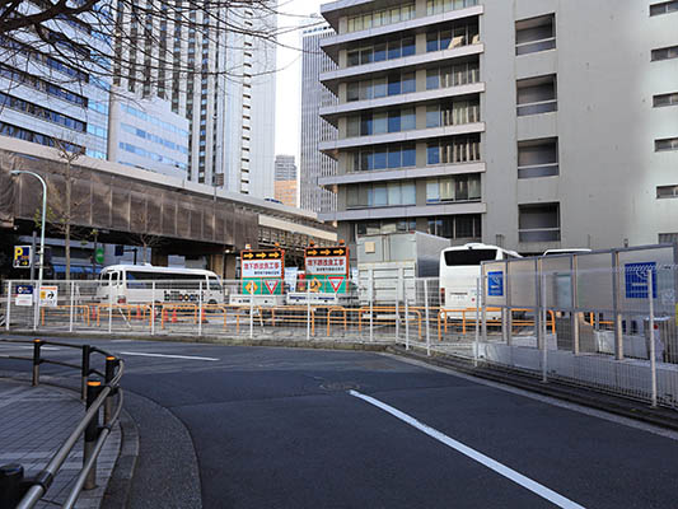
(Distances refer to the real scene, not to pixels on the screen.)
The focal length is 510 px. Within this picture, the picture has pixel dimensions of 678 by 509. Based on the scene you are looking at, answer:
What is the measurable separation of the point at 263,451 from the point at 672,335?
5651 mm

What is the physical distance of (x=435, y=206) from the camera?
1426 inches

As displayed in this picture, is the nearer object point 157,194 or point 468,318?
point 468,318

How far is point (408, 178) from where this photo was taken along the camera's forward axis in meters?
37.6

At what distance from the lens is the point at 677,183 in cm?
2850

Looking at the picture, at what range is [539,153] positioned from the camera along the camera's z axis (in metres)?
33.9

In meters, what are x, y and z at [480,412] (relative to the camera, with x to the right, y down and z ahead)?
(1.87, 2.10, 6.72)

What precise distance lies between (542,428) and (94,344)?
14397 mm

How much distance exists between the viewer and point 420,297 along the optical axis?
13122 mm

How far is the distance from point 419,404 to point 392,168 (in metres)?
32.3

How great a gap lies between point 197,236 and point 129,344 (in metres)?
30.4

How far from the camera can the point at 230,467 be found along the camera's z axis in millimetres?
4740

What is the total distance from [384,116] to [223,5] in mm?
34793

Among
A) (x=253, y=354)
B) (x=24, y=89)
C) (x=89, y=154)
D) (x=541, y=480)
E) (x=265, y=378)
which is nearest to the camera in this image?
(x=541, y=480)

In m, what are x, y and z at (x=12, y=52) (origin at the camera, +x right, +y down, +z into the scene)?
(-4.68, -2.89, 7.28)

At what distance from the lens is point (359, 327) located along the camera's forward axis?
16.0 meters

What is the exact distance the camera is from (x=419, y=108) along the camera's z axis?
37742mm

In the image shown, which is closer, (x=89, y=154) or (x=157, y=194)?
(x=157, y=194)

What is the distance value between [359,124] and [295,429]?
3602 centimetres

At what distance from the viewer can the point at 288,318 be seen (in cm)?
1764

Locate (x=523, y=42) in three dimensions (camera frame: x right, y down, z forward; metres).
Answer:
(12.55, -14.39, 34.48)

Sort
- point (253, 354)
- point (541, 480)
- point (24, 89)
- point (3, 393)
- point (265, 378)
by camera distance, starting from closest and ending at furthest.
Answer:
1. point (541, 480)
2. point (3, 393)
3. point (265, 378)
4. point (253, 354)
5. point (24, 89)

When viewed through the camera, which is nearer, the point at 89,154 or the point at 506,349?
the point at 506,349
